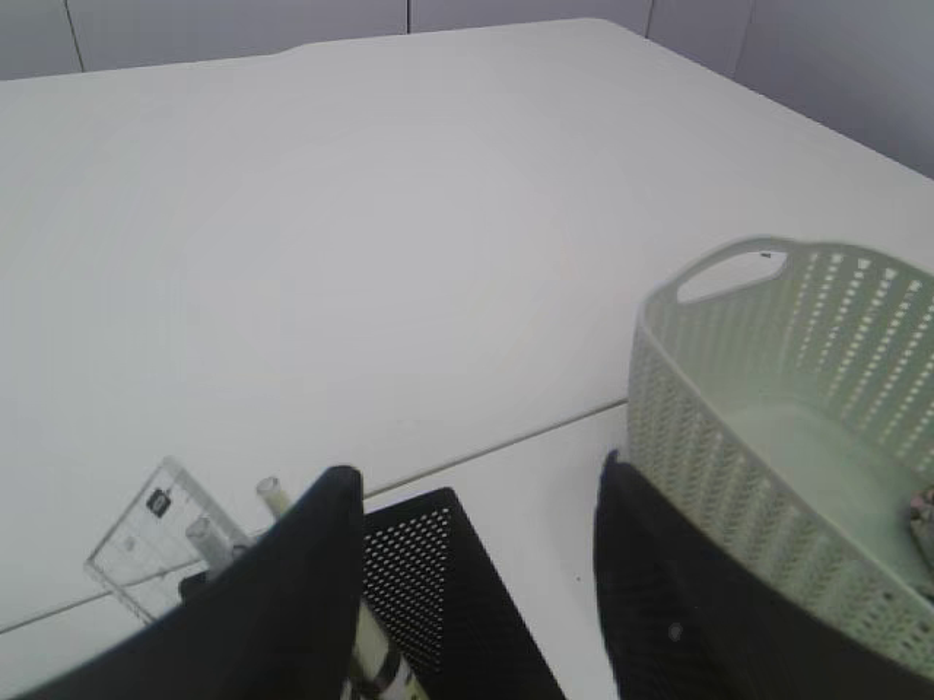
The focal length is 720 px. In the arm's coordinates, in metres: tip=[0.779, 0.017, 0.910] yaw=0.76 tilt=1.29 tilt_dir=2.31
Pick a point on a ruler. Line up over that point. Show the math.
Ruler: at (148, 538)
Where the gripper would land: below the image
Gap right in the image ≈ -0.067 m
Gap up in the image ≈ 0.017 m
Image right, in the arm's axes = (cos(yaw), sin(yaw)) = (cos(0.76), sin(0.76)) = (0.725, 0.689)
Image up, in the arm's axes = (-sin(yaw), cos(yaw)) = (-0.689, 0.725)
Move = gap right × image right + gap up × image up = -0.067 × (0.725, 0.689) + 0.017 × (-0.689, 0.725) = (-0.060, -0.034) m
New position = tip + move = (0.779, 0.017) + (-0.060, -0.034) = (0.719, -0.017) m
Length of the move = √((-0.060)² + (-0.034)²) = 0.069 m
Already lined up (within 0.02 m)? 0.069 ≥ 0.02, so no
